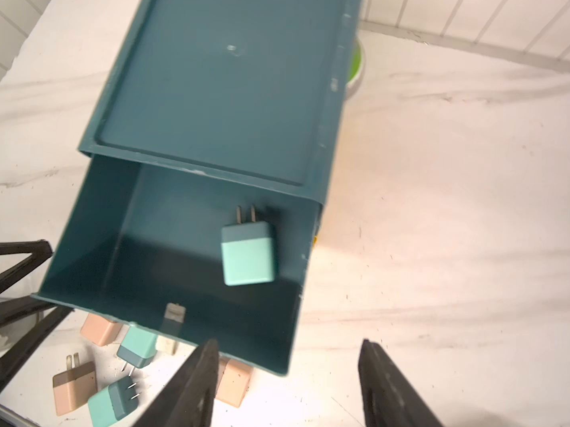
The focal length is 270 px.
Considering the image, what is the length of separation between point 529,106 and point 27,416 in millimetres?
841

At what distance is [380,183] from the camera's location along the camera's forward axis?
0.404 meters

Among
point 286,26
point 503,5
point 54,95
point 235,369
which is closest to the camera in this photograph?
point 286,26

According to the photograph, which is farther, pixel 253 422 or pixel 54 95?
pixel 54 95

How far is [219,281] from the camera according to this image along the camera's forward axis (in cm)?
23.1

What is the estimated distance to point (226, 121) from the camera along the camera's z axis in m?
0.198

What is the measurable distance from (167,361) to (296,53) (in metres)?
0.389

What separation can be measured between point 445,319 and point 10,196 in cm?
69.4

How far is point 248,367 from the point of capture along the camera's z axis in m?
0.352

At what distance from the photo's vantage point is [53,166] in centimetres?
46.1

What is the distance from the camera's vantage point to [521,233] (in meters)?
0.370

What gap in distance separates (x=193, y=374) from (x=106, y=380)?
1.343 feet

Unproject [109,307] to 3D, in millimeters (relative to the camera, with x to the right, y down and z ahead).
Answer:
(-135, 67, 211)

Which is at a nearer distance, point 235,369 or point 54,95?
point 235,369

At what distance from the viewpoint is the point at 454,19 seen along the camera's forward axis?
0.420 meters

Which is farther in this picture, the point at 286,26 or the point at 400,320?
the point at 400,320

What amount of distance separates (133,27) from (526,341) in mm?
538

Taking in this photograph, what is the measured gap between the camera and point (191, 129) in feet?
0.650

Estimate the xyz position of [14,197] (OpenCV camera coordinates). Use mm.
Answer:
(-450, -25, 452)

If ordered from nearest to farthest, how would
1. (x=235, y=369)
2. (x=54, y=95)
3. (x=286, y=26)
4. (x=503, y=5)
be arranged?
(x=286, y=26)
(x=235, y=369)
(x=503, y=5)
(x=54, y=95)

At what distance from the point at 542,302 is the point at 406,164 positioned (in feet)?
0.792

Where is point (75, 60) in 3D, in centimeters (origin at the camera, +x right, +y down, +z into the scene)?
(-39.9, -27.4, 51.1)

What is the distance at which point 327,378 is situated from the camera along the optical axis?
0.354m
